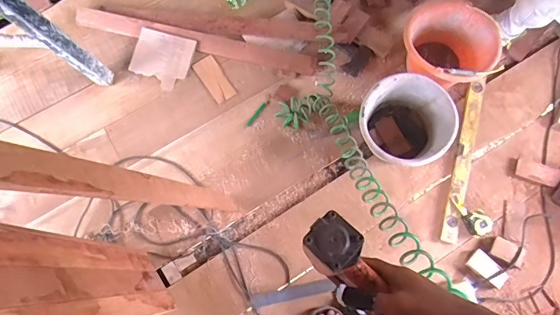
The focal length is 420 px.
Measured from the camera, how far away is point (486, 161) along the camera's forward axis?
132.5 cm

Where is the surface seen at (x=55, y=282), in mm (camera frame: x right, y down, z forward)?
(-381, 212, 705)

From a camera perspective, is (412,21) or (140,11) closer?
(412,21)

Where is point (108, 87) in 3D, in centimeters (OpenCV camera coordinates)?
(-58.4, -24.0, 141.6)

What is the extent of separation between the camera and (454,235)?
128.3 centimetres

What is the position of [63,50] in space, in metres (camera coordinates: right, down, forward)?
(-0.614, -0.305, 1.178)

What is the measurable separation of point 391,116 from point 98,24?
1062mm

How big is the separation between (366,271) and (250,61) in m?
1.074

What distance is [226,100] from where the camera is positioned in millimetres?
1419

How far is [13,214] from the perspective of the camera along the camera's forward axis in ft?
4.440

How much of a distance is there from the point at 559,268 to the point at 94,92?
159.4cm

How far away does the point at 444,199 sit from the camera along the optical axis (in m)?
1.318

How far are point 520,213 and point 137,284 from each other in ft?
3.775

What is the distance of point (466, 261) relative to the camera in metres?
1.268

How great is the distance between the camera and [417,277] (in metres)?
0.469

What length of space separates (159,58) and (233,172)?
46.9 centimetres

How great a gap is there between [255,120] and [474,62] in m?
0.726

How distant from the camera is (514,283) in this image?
48.86 inches

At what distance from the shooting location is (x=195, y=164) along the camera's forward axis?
4.554 feet

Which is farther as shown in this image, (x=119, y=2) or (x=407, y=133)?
(x=119, y=2)
